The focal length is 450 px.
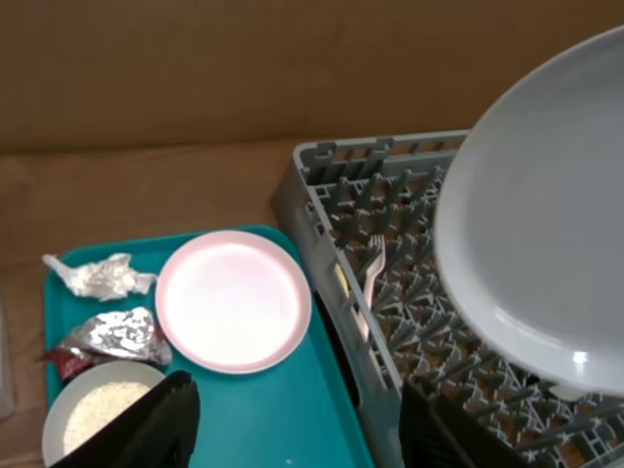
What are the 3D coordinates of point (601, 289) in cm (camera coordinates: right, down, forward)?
(16.2, 3.1, 25.0)

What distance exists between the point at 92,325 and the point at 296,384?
0.233m

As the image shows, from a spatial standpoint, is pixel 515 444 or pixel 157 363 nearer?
pixel 157 363

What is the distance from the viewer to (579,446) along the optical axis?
21.93 inches

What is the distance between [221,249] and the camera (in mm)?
571

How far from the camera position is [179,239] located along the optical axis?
22.08 inches

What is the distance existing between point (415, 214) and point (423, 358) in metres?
0.228

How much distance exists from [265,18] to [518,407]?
22.74 inches

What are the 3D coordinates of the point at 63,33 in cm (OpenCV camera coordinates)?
(-27.1, -21.9, 47.2)

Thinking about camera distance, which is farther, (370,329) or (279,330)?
(279,330)

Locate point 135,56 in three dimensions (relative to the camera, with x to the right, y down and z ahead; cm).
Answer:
(-21.0, -21.2, 52.2)

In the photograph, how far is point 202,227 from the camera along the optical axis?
597 millimetres

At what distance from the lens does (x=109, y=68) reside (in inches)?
20.66

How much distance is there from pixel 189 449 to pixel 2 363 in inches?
14.27

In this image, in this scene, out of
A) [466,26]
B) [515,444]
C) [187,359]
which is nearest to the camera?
[187,359]

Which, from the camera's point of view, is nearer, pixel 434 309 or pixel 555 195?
pixel 555 195

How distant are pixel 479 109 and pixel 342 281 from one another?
511mm

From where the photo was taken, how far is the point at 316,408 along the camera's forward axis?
502 millimetres

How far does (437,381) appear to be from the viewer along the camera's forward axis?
55.4 centimetres

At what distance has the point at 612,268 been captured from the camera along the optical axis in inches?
9.70

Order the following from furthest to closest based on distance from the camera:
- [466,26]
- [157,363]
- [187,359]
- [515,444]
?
1. [466,26]
2. [515,444]
3. [187,359]
4. [157,363]

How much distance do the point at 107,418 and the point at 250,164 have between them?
1.315 ft

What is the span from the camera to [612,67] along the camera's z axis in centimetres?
20.3
